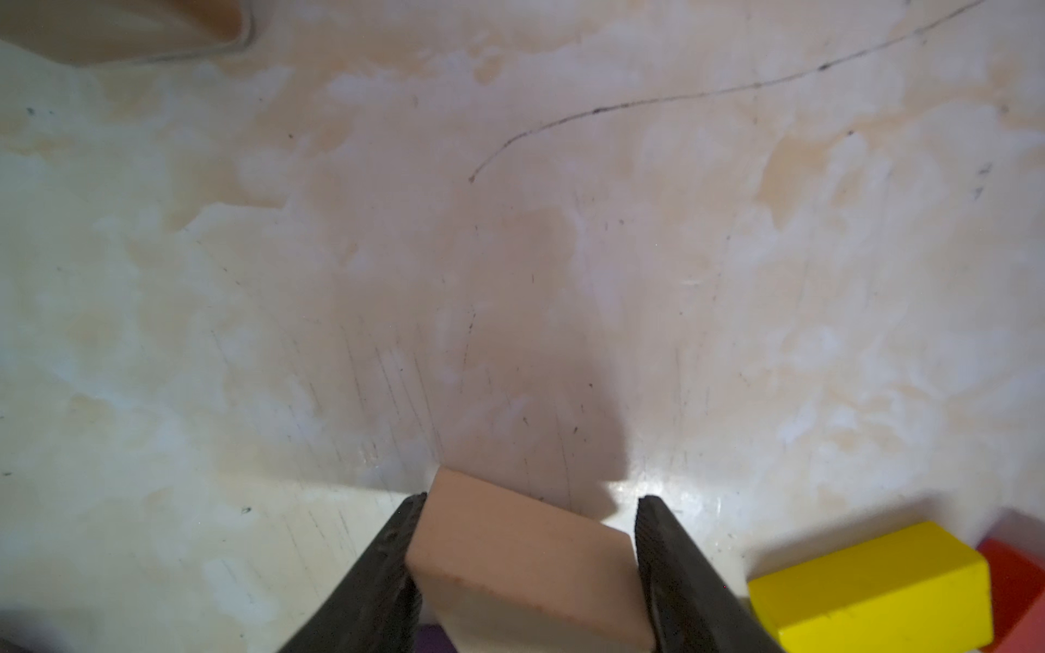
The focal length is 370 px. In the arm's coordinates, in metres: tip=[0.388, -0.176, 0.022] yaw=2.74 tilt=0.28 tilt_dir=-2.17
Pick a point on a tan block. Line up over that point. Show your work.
Tan block: pixel (526, 565)
Where the gripper would land: (525, 519)
Error right in the picture ≈ -0.001 m
Error up in the picture ≈ 0.005 m (measured parallel to the ground, though from here the point appears below the landing spot)
Picture right, in the arm's axes = (cos(yaw), sin(yaw)) = (cos(2.74), sin(2.74)) = (-0.920, 0.391)
Picture up, in the arm's axes = (-sin(yaw), cos(yaw)) = (-0.391, -0.920)
Move = error right × picture right + error up × picture up = -0.001 × (-0.920, 0.391) + 0.005 × (-0.391, -0.920) = (-0.001, -0.005) m
Target = tip + move = (0.388, -0.176) + (-0.001, -0.005) = (0.387, -0.181) m
Distance to move = √((-0.001)² + (-0.005)²) = 0.005 m
Lined up to begin with (within 0.02 m)? 0.005 < 0.02, so yes
